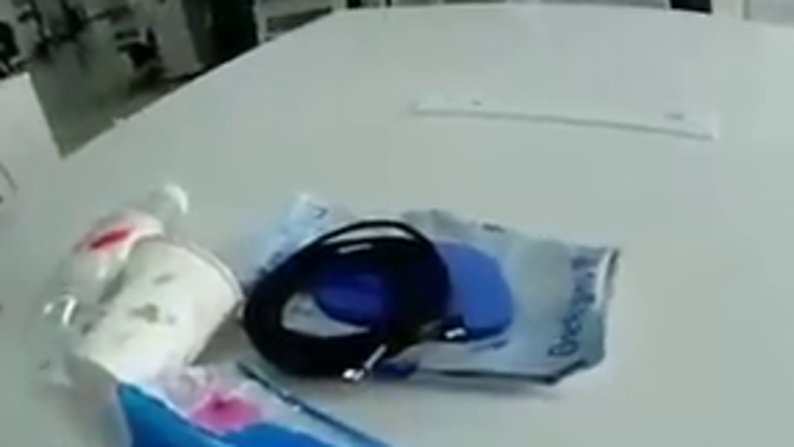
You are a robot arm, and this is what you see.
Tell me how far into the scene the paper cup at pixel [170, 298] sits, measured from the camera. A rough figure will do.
The paper cup at pixel [170, 298] sits about 28 centimeters away.
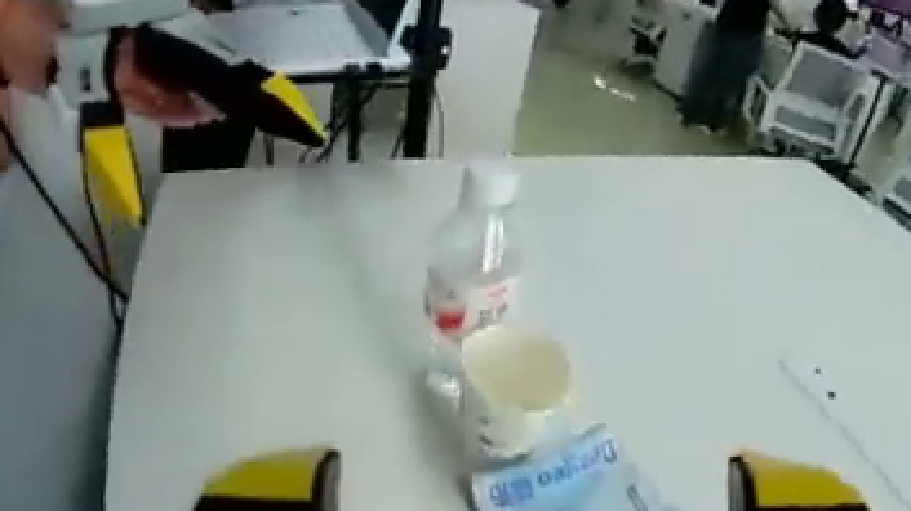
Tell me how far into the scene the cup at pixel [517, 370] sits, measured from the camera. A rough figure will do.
The cup at pixel [517, 370] sits about 31 centimeters away.
